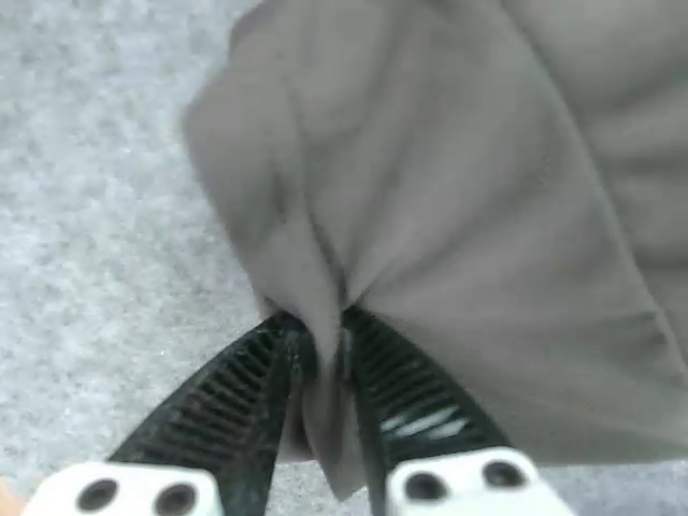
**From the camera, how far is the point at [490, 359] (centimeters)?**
11.9

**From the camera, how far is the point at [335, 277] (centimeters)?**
11.2

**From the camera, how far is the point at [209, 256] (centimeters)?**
11.3

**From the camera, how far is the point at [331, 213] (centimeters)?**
10.5

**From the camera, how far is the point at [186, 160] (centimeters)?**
10.2

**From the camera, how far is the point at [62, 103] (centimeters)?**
9.8

